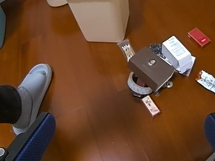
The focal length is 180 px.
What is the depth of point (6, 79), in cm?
68.8
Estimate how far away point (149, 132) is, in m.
0.524
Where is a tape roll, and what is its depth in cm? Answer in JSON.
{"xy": [138, 87], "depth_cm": 55.7}
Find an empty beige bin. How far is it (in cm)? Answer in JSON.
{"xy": [99, 1], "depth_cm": 54.7}
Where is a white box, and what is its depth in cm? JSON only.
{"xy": [176, 51], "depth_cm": 55.2}
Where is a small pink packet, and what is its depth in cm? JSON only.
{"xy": [150, 107], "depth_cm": 54.6}
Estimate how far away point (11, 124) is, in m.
0.563
